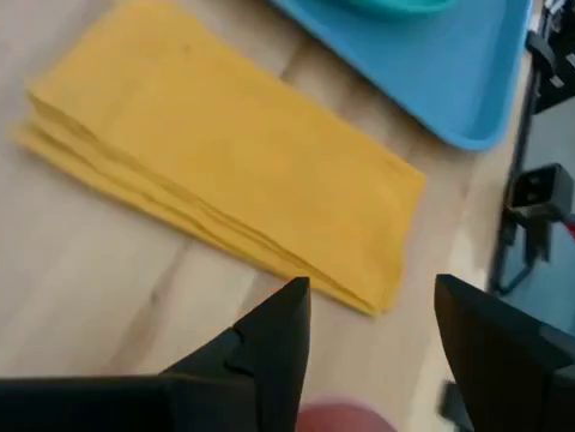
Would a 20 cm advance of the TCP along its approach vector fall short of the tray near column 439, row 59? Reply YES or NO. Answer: YES.
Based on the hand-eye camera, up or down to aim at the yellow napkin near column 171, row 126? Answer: up
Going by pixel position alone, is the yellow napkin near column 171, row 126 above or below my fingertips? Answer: Above.
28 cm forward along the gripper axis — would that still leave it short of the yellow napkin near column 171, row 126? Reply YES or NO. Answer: NO.
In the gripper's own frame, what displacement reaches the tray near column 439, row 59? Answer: Right by 8.7 cm, up by 7.4 cm and forward by 29.4 cm.
